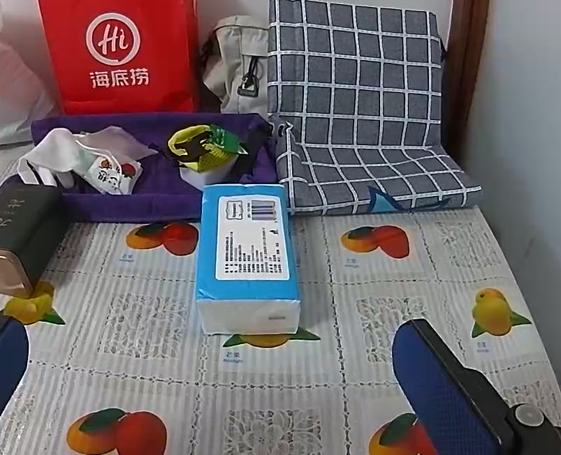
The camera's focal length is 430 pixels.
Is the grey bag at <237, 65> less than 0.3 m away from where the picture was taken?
No.

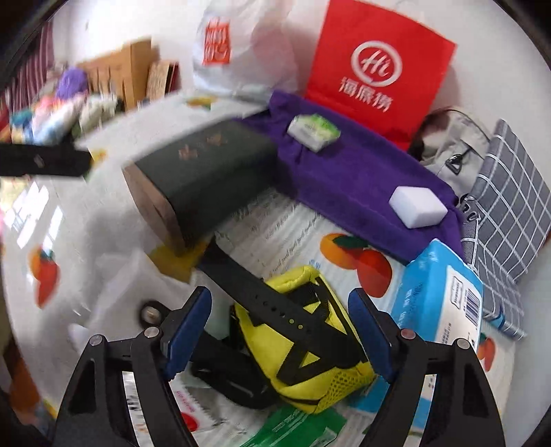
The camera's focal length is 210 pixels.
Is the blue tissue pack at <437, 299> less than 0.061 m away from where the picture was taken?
No.

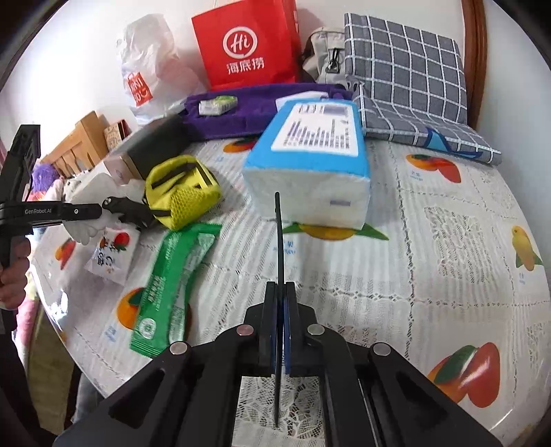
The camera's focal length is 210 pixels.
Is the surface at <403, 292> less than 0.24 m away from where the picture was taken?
Yes.

